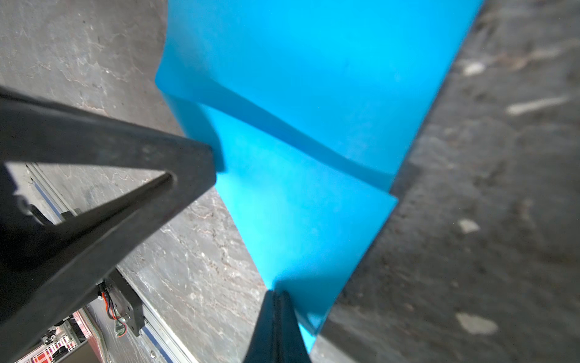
- What is the range offset of the spot at pixel (192, 343) behind the spot at pixel (128, 136)? (in centimetres) Roughly is fine. Tell me briefly.
- Estimated 12 cm.
- I want to know how far the spot at pixel (33, 64) is from the camera. (in centimetres) Roughly is fine. Answer in a sentence.
- It's about 19 cm away.
- How far off is the spot at pixel (256, 36) from whoever took this picture? (in centimetres) Roughly is fine. Answer in a sentence.
- It's about 6 cm away.
- how far away is the spot at pixel (293, 213) from the camera in this shot
(in centimetres) Roughly is fine. Tell me briefly.
- Estimated at 8 cm.
- I want to know how far the spot at pixel (33, 64) is from the spot at pixel (256, 36). (in centimetres) Roughly is fine. Tell me briefly.
- Just about 27 cm.
- How far is the spot at pixel (322, 65) from where the picture was taken? (in centimetres) Roughly is fine. Tell me briefly.
- About 6 cm.
- Check whether the distance from the camera to the spot at pixel (368, 255) is below 9.6 cm. True or false?
- True.
